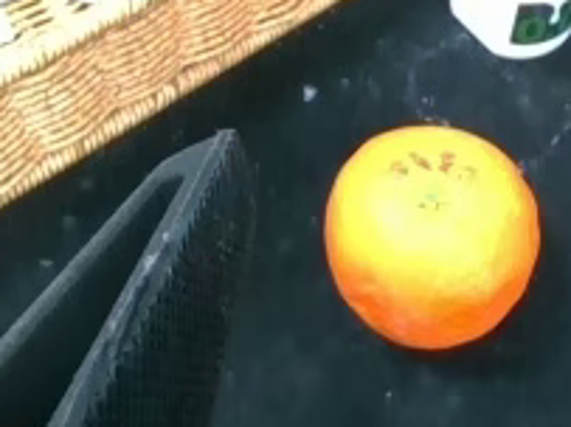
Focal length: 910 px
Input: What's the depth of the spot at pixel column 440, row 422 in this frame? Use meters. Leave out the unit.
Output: 0.318
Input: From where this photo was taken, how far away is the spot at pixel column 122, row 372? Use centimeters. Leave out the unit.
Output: 8.9
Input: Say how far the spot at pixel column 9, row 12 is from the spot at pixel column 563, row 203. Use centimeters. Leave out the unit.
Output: 23.2
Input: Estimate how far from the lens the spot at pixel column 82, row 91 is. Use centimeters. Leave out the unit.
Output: 34.8
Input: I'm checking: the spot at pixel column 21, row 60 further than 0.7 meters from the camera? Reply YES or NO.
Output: NO.
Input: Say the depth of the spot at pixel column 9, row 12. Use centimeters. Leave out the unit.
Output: 39.1
